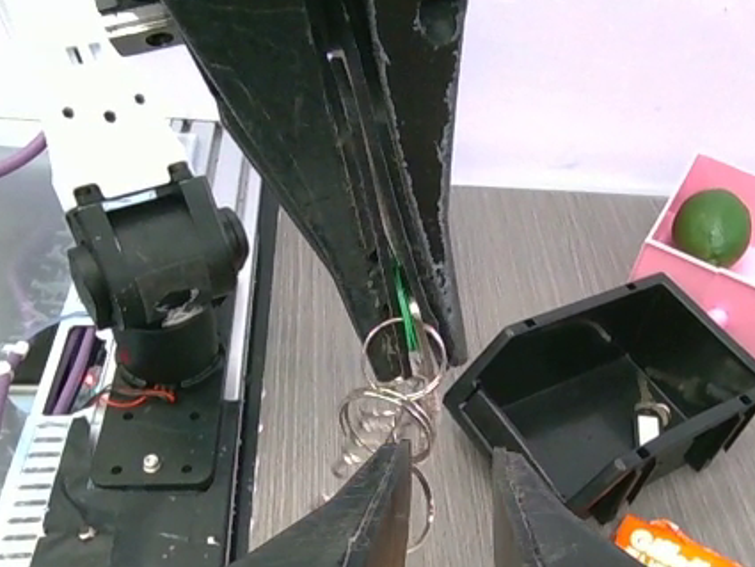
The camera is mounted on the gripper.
Which half of the picture (left or right) would you mask so that the black bin at pixel (551, 391) stays visible?
left
Hit the black bin at pixel (551, 391) from its left side, as seen in the image: would it move toward the picture's middle?
no
Should the gripper head left in the camera's view if it wants to get sideways closer to the orange packet at pixel (658, 543)?
no
To get the orange packet at pixel (658, 543) more centred, should the arm rotate the camera a bit right?
yes
